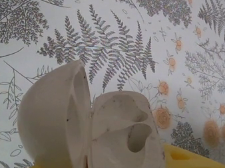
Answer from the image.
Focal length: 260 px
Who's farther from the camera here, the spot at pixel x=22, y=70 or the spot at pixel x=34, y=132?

the spot at pixel x=22, y=70

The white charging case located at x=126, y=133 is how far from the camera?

7.5 centimeters

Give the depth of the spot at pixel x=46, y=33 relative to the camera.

26.1 centimeters

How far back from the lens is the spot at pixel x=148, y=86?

33.2 centimeters

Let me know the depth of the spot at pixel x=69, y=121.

6.4 centimeters

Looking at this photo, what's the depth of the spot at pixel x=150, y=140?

7.2 centimeters

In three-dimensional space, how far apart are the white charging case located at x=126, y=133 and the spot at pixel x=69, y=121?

1.9 centimeters

